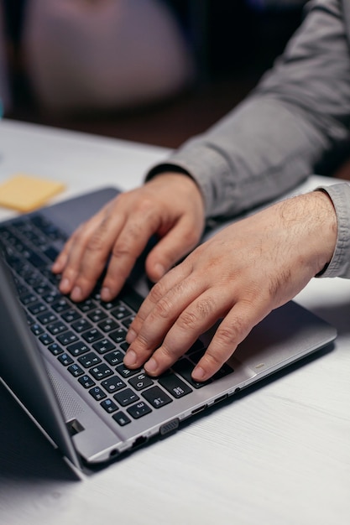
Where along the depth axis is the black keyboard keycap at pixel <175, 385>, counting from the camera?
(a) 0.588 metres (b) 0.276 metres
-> a
